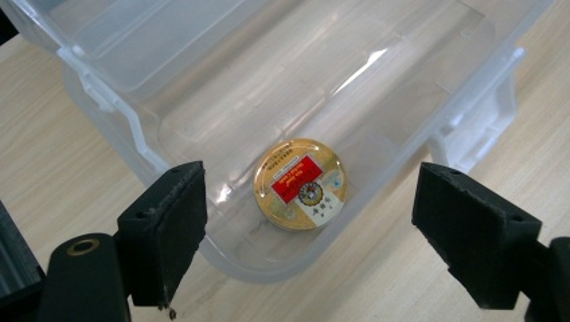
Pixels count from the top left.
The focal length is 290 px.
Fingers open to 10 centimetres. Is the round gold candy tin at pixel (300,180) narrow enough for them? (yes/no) yes
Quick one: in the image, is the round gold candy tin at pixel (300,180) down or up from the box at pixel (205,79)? down
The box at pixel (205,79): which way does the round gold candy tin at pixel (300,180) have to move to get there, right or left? left
